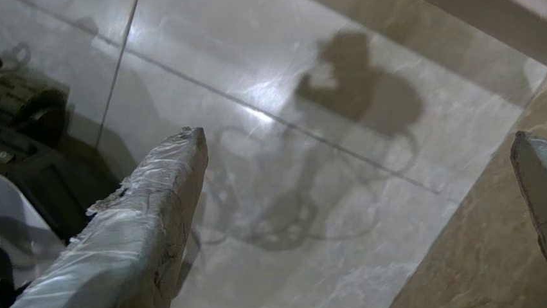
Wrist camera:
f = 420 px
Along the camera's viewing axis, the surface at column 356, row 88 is 60 centimetres out.
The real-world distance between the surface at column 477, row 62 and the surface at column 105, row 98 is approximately 55 centimetres.
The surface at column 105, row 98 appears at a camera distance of 67 centimetres.
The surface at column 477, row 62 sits 56 centimetres from the camera.
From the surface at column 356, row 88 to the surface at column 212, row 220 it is 33 centimetres.
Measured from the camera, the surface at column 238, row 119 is 65 centimetres away.
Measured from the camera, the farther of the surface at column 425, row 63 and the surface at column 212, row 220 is the surface at column 212, row 220.
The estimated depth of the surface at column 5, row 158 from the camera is 47 centimetres.
